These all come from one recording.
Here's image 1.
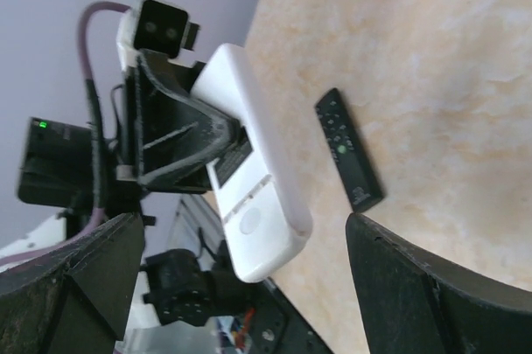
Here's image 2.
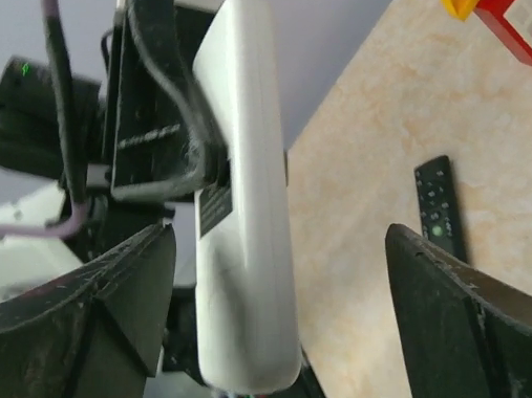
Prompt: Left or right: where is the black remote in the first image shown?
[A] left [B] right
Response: [B] right

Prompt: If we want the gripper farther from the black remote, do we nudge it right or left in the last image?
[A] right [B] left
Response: [B] left

